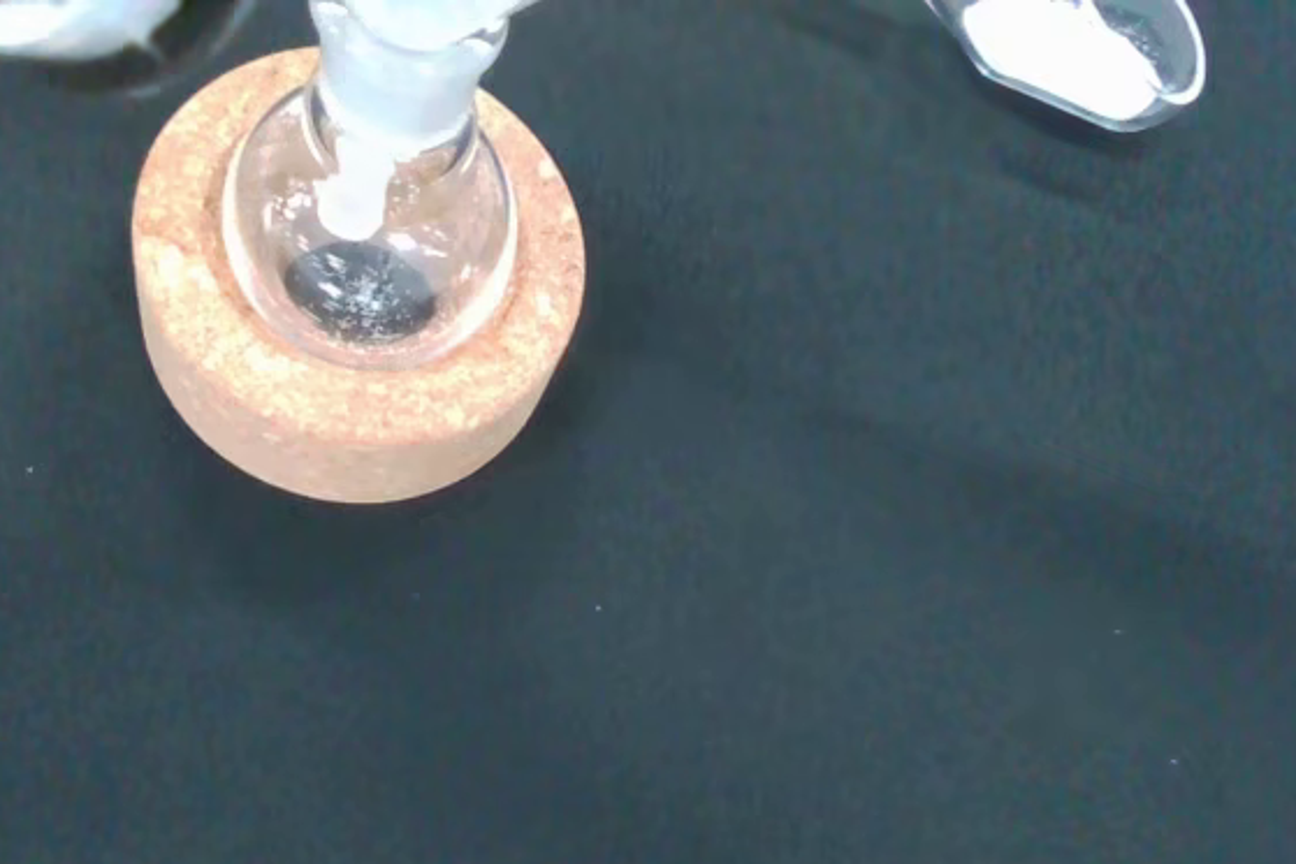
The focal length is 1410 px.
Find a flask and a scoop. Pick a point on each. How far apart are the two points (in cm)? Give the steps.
Flask: at (365, 232), depth ≈ 22.9 cm
Scoop: at (1067, 52), depth ≈ 32.7 cm
Difference in the image plane ≈ 16.0 cm
Depth difference = 32.7 - 22.9 = 9.8 cm
Straight-line distance = √(difference in the image plane² + depth difference²) = √(16.0² + 9.8²) = 18.8 cm
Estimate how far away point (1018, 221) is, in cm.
32.0
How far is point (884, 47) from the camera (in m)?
0.325
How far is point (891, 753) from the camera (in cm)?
27.4
